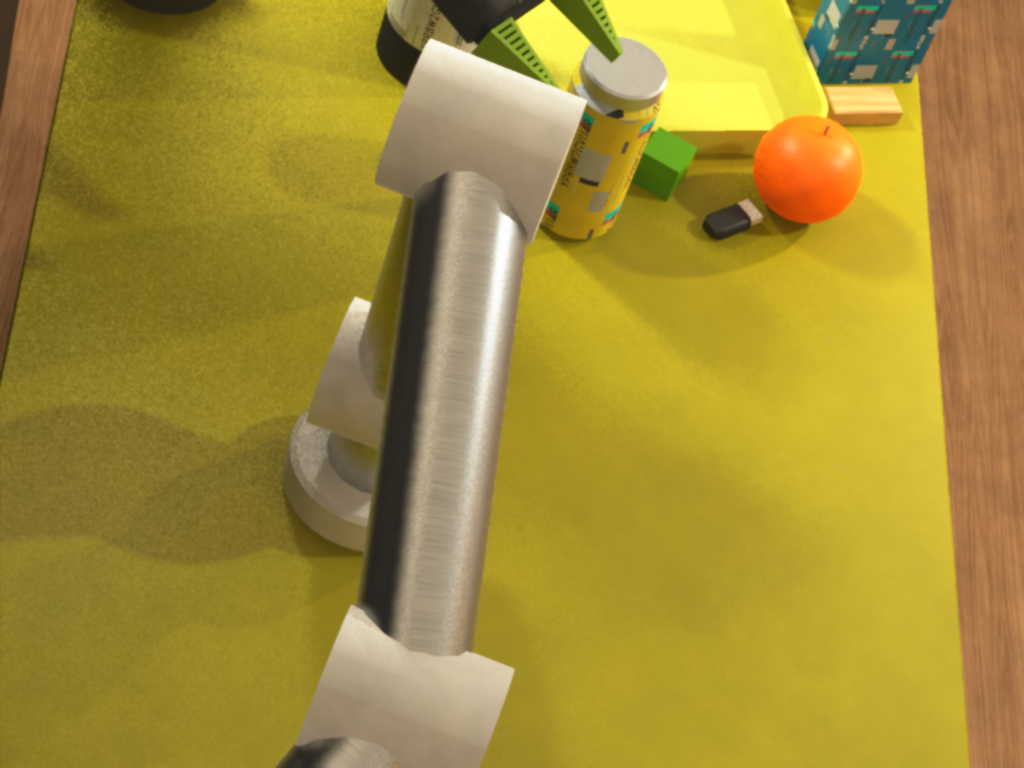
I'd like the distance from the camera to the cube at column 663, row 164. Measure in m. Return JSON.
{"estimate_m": 2.11}

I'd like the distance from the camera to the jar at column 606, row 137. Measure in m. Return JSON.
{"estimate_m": 1.99}

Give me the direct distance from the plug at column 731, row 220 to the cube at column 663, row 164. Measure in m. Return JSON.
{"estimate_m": 0.07}

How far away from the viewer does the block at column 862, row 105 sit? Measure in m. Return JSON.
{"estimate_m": 2.23}

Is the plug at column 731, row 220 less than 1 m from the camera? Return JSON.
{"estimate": false}

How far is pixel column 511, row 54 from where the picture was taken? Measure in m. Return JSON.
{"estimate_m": 1.83}

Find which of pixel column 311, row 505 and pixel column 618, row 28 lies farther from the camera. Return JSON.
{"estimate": "pixel column 618, row 28"}

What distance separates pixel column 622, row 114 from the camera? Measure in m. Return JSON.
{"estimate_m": 1.98}

